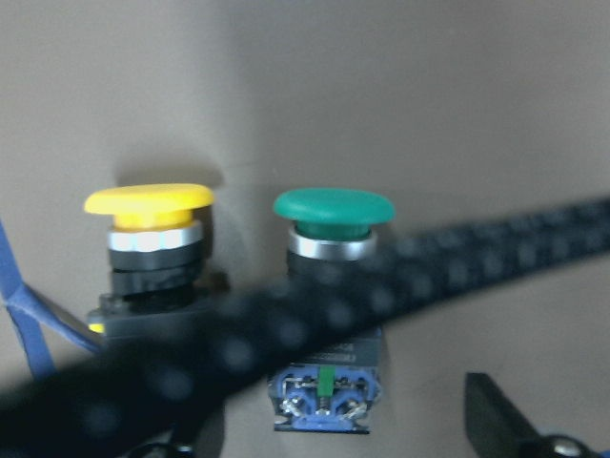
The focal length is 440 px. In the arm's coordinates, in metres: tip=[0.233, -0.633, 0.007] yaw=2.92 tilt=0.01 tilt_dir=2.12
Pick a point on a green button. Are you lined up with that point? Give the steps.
Green button: pixel (327, 214)
Where the gripper would land: (341, 389)
Offset right in the image: about -0.004 m
Offset up in the image: about 0.065 m
Image right, in the arm's axes = (cos(yaw), sin(yaw)) = (cos(2.92), sin(2.92)) = (-0.976, 0.220)
Image up, in the arm's axes = (-sin(yaw), cos(yaw)) = (-0.220, -0.976)
Move = offset right * image right + offset up * image up = -0.004 * (-0.976, 0.220) + 0.065 * (-0.220, -0.976) = (-0.010, -0.064) m
New position = tip + move = (0.233, -0.633) + (-0.010, -0.064) = (0.223, -0.697) m
Length of the move = sqrt((-0.010)^2 + (-0.064)^2) = 0.065 m
Lined up (within 0.02 m)? 0.065 >= 0.02, so no
